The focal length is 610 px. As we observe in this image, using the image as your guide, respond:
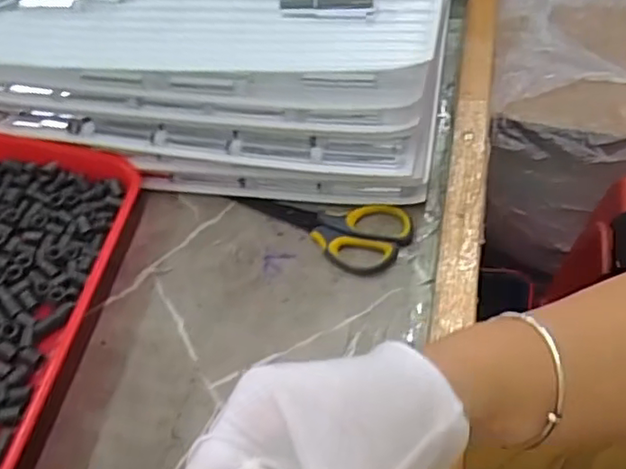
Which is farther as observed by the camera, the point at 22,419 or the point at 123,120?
the point at 123,120

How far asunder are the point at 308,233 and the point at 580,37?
688 millimetres

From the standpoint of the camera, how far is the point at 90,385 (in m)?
0.43

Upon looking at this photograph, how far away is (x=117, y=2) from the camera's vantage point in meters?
0.54

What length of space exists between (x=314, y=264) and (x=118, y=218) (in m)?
0.17

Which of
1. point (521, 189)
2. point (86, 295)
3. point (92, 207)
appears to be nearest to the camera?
point (86, 295)

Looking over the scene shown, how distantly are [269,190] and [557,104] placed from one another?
20.57 inches

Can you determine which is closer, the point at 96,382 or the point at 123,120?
the point at 96,382

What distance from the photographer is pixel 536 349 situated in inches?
10.83

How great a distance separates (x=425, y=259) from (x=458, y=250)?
0.03 metres

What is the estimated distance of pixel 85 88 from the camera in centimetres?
49.0

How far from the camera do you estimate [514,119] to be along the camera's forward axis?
839 millimetres

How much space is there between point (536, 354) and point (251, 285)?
0.785 feet

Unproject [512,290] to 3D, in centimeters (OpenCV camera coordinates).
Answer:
(37.4, 10.4, 113.8)

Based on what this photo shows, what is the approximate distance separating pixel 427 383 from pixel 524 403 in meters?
0.06

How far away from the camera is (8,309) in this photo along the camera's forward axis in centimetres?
44.8

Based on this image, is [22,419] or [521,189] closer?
[22,419]

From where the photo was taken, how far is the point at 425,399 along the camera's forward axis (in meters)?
0.23

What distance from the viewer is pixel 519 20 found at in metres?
0.93

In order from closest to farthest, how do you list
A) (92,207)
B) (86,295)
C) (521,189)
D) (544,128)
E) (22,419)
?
1. (22,419)
2. (86,295)
3. (92,207)
4. (544,128)
5. (521,189)

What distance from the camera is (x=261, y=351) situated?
42.7 centimetres

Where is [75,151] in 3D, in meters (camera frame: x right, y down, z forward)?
(-0.198, -0.069, 0.511)

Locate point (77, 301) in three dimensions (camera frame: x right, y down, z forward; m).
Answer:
(-0.172, 0.049, 0.452)
